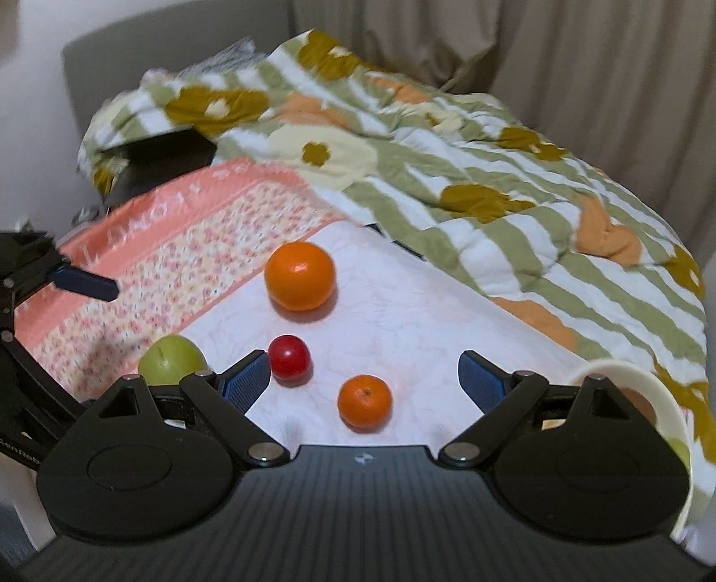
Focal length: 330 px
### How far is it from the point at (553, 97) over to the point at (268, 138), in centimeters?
102.7 centimeters

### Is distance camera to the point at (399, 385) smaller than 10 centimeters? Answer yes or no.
No

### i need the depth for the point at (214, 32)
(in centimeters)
102.3 centimeters

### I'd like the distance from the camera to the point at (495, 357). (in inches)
9.9 inches

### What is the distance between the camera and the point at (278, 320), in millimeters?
261 millimeters

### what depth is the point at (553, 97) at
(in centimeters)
97.3 centimeters

